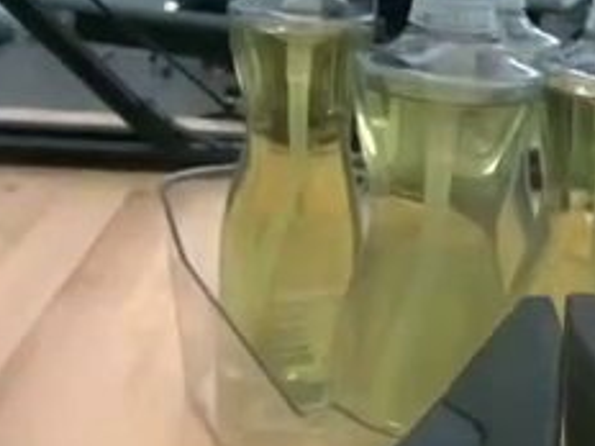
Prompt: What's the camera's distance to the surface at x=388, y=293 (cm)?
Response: 28.7

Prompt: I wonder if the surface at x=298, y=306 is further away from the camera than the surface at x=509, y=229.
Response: yes

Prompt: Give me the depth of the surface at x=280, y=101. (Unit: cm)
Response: 36.0

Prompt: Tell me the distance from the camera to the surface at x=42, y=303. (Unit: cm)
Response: 53.9

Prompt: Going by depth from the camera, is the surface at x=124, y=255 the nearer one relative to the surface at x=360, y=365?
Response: no

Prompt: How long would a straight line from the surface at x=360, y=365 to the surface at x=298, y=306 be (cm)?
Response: 10.6

